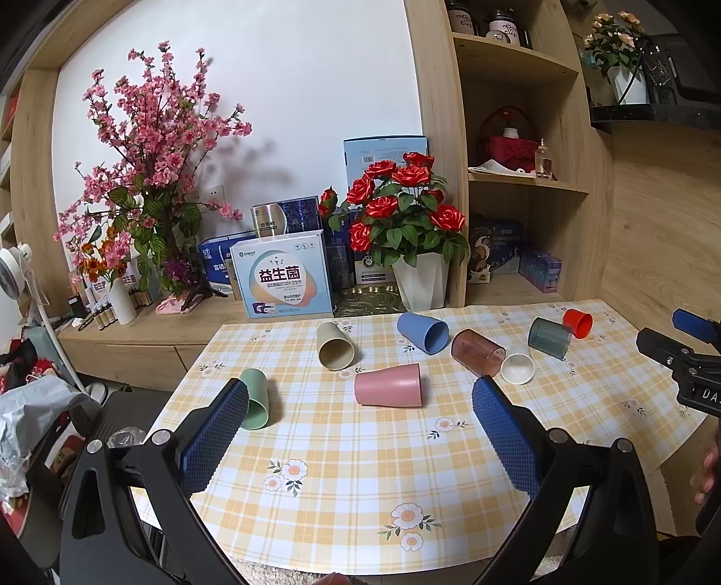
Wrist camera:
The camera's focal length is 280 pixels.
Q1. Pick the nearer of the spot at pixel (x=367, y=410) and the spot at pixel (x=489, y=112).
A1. The spot at pixel (x=367, y=410)

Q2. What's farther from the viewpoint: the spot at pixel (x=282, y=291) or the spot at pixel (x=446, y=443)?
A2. The spot at pixel (x=282, y=291)

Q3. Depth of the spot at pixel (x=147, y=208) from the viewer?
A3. 725 millimetres

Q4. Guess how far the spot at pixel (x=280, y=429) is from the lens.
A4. 414 millimetres

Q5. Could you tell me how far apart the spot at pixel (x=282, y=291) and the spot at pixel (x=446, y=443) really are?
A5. 613 millimetres

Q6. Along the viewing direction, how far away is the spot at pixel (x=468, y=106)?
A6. 759 millimetres

